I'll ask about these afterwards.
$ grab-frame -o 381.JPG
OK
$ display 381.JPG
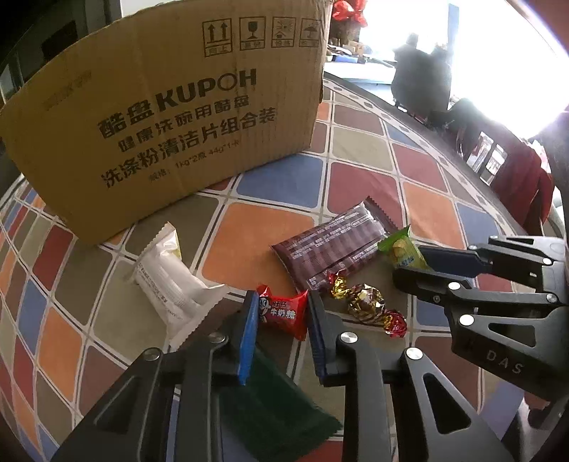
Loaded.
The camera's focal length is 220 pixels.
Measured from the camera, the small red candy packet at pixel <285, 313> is 111 mm away.
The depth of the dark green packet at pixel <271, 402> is 92 mm.
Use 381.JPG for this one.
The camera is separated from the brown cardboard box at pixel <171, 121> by 106 mm.
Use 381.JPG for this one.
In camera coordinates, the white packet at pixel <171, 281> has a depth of 102 mm.
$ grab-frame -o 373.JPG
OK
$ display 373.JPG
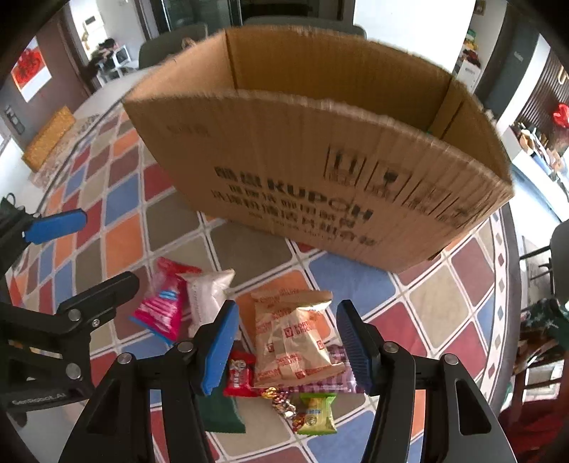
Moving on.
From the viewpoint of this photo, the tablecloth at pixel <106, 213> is 232 mm away.
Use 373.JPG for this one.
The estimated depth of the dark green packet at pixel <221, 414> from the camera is 141 mm.
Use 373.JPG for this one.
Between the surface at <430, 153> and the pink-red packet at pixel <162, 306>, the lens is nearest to the surface at <430, 153>.
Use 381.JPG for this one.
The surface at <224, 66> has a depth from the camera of 94 mm.
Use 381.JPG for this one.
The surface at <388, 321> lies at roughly 114 mm from the camera.
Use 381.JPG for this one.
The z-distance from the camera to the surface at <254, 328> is 100 mm.
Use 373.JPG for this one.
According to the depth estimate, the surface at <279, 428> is 144 mm from the camera.
